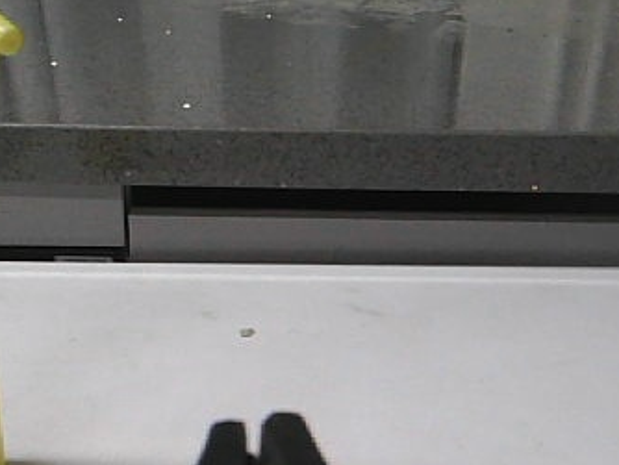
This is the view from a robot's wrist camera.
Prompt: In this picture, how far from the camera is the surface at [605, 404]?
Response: 477 mm.

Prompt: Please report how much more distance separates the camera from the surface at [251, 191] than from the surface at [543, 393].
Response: Roughly 136 mm.

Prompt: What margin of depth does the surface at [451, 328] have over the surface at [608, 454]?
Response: 103 mm, approximately.

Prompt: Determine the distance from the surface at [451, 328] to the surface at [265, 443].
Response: Straight line: 447 mm.

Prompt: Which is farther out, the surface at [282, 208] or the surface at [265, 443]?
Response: It's the surface at [282, 208].

